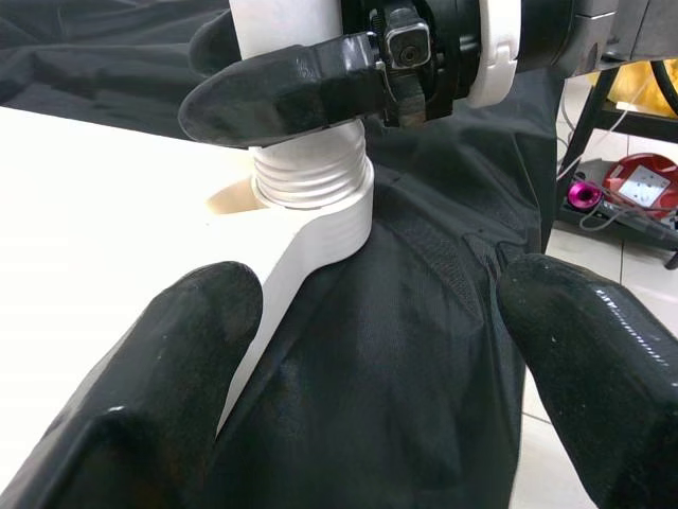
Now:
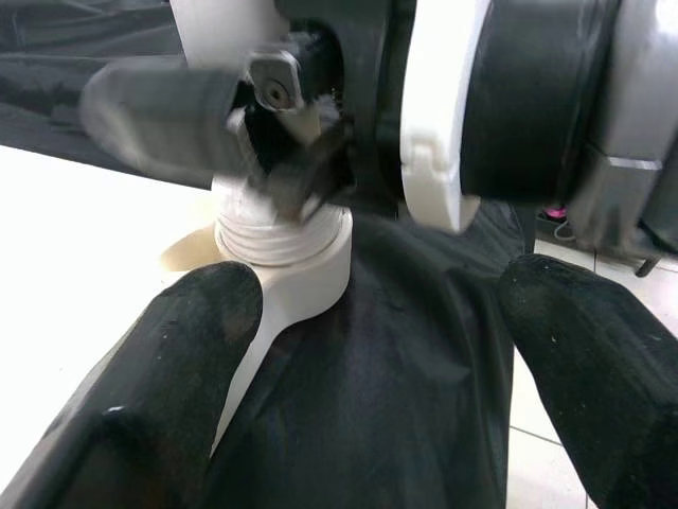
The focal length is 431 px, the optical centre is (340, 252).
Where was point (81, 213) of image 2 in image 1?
[125, 182]
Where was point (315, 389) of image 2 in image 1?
[337, 336]
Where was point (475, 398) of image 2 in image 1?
[486, 347]
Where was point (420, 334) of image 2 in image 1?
[436, 291]
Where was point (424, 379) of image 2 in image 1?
[439, 329]
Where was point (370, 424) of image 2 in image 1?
[388, 367]
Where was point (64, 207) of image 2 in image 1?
[110, 176]
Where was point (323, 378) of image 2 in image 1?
[345, 327]
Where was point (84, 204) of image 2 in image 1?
[127, 174]
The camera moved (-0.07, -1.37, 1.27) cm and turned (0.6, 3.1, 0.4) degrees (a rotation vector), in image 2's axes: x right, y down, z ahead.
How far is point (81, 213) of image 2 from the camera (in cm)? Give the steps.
Same point in image 1: (125, 182)
Lens distortion: small
Corrected for the turn = (125, 182) rotated by (-0.6, -3.1, -0.4) degrees = (95, 186)
Disparity in y = 186 - 213 = -27 px
Pixels from centre = 186 - 252 = -66 px
Depth = (focal length * move down - pixels from centre * move ahead) / disparity = (431 * (-1.37) - (-66) * 1.27) / (-27) = (-590.47 - (-83.82)) / (-27) = -506.65 / (-27) = 18.8 cm
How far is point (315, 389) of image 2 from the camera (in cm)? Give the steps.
Same point in image 1: (337, 336)
Lens distortion: small
Corrected for the turn = (337, 336) rotated by (-0.6, -3.1, -0.4) degrees = (314, 341)
Disparity in y = 341 - 389 = -48 px
Pixels from centre = 341 - 252 = 89 px
Depth = (focal length * move down - pixels from centre * move ahead) / disparity = (431 * (-1.37) - 89 * 1.27) / (-48) = (-590.47 - 113.03) / (-48) = -703.5 / (-48) = 14.7 cm
